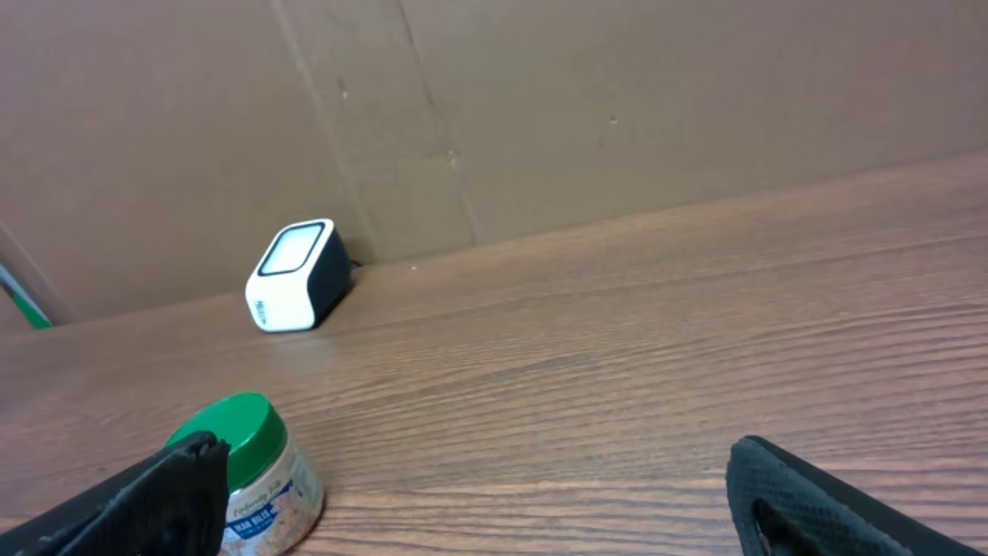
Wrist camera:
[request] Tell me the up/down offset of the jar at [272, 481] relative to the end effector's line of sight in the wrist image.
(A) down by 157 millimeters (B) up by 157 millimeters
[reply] (A) down by 157 millimeters
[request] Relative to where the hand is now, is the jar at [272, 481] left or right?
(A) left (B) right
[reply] (A) left
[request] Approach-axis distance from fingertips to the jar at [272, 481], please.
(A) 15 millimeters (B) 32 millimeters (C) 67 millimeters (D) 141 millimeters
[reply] (D) 141 millimeters
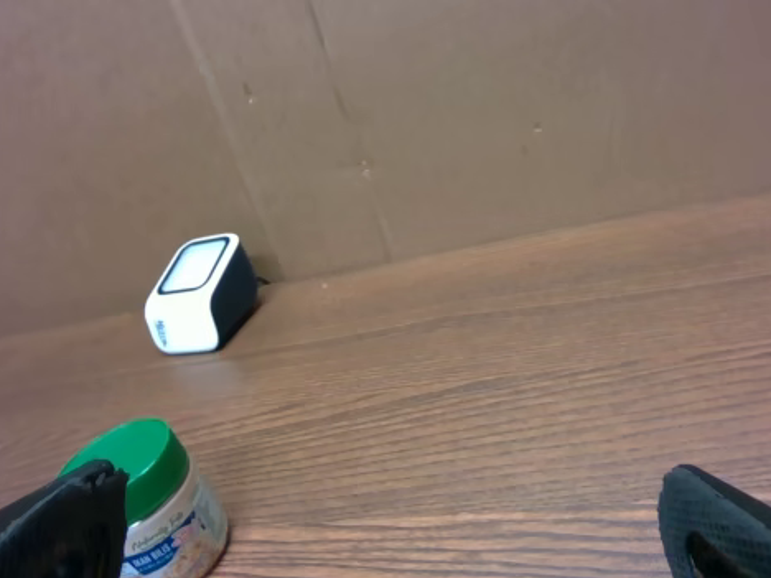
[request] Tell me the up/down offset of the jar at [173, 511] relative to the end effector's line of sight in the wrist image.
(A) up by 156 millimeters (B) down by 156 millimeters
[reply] (B) down by 156 millimeters
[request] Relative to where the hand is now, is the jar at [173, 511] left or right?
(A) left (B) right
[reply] (A) left
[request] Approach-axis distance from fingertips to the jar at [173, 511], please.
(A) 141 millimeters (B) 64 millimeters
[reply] (A) 141 millimeters
